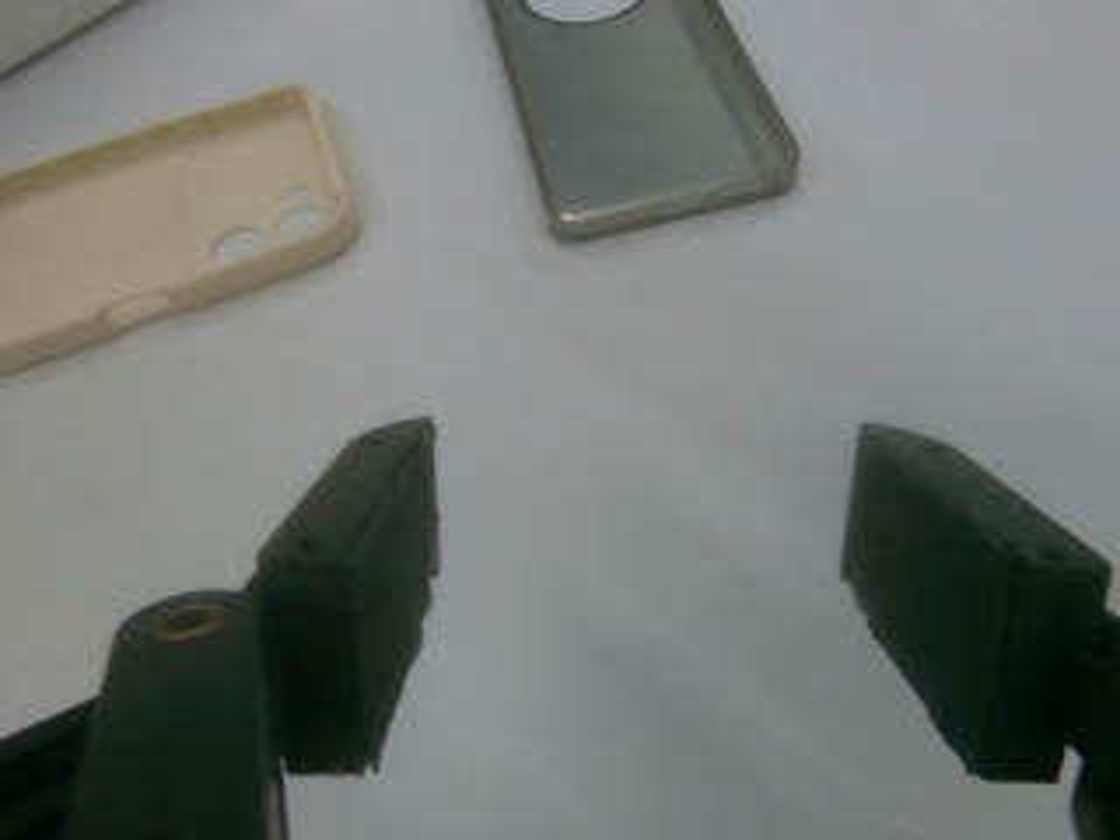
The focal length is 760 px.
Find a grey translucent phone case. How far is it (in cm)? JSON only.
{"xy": [652, 127], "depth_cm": 24.6}
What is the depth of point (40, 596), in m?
0.18
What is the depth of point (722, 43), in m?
0.26
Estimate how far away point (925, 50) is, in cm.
25.5
